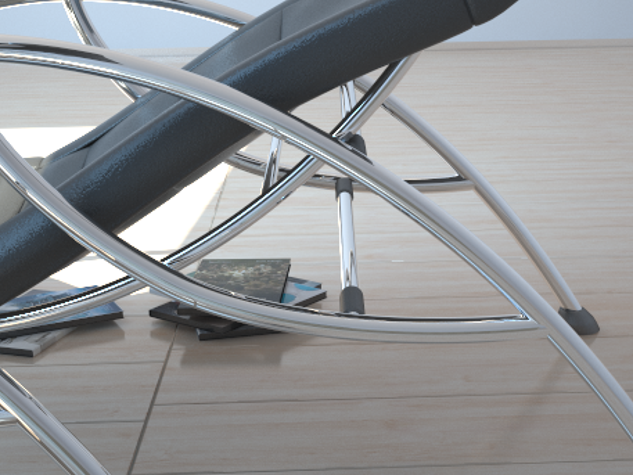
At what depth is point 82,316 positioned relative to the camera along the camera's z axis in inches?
94.3

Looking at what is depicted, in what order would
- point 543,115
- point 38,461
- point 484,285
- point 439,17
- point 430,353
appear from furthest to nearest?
point 543,115
point 484,285
point 430,353
point 38,461
point 439,17

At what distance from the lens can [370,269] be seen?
2725 millimetres

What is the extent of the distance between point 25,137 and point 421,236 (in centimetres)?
185

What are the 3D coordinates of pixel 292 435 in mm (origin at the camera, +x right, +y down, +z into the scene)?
(-36, 306, 1922)

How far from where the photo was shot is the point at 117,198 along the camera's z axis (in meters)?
1.52

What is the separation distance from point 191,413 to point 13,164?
691 mm

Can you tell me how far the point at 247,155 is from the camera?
2.23m

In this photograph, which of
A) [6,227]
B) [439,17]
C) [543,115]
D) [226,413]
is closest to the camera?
[439,17]

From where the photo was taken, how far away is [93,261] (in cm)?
285

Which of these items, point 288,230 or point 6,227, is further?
point 288,230

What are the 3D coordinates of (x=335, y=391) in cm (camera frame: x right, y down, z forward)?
(3, 26, 208)

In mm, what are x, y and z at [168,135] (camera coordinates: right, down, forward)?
(-180, -125, 1497)

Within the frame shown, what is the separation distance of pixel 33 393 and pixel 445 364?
0.71 metres

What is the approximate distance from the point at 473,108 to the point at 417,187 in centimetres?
244

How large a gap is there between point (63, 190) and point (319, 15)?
1.87ft

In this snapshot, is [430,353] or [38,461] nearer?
[38,461]

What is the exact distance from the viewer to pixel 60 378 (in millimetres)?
2173

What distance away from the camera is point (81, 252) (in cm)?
155

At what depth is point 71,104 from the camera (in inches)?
193

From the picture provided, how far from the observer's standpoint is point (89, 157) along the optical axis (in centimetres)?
205

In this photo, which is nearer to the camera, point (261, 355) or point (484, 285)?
point (261, 355)

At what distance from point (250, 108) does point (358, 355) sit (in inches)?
35.4
